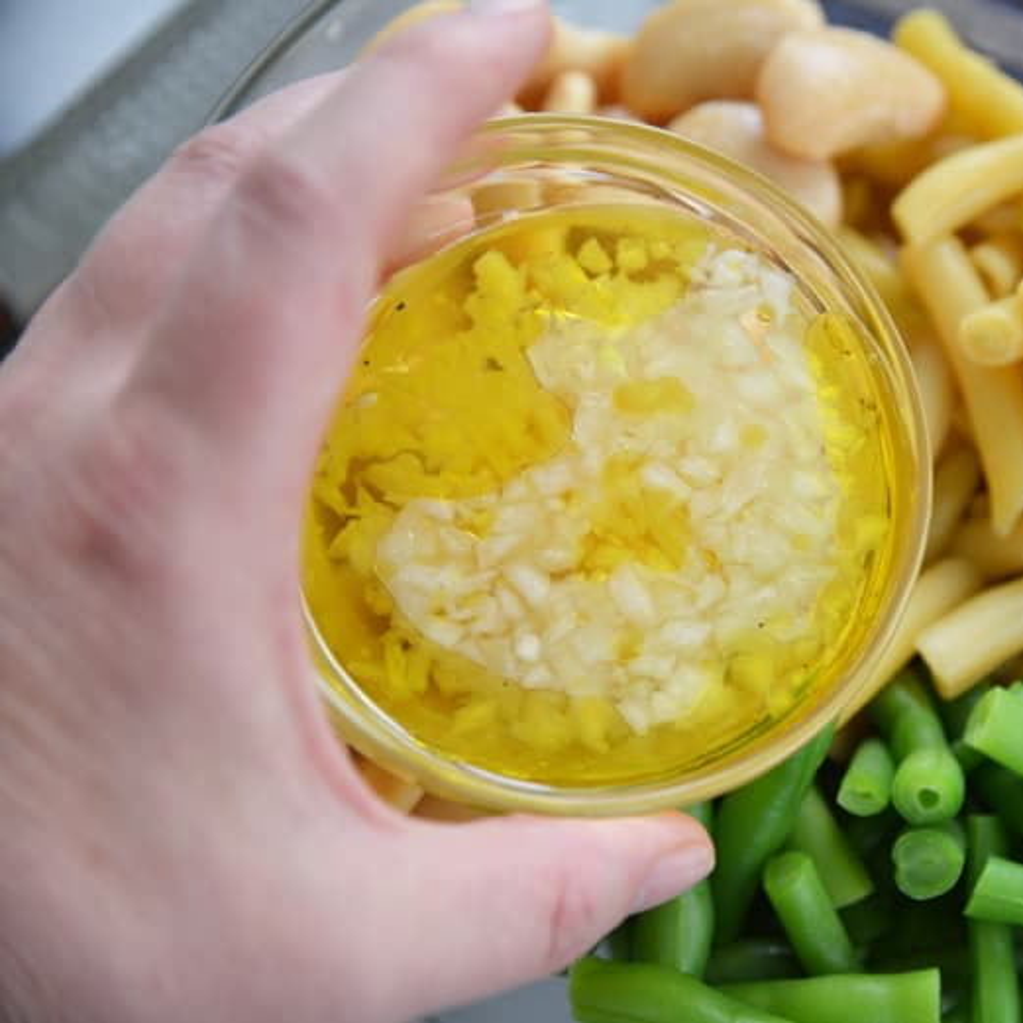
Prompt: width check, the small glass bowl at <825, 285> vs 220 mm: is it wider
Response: no

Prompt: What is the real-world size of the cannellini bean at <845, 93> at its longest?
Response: 29 mm

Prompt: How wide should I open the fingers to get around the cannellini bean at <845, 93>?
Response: 19 mm

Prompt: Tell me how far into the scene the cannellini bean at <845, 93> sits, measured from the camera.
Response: 362 mm

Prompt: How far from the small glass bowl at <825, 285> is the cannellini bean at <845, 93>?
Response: 45 mm

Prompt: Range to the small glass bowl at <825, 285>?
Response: 331 mm

